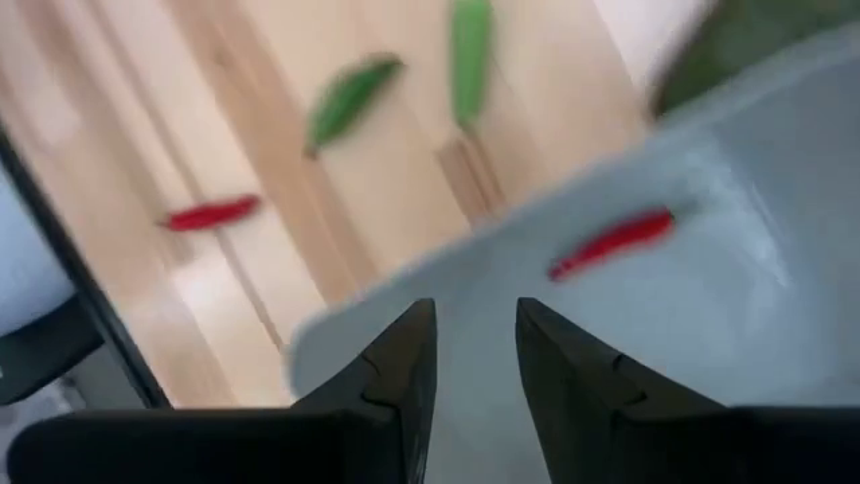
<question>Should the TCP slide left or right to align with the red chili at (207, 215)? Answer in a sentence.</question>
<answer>For the red chili at (207, 215), it's left.</answer>
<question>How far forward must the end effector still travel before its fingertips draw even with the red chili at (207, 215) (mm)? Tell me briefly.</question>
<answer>Estimated 123 millimeters.</answer>
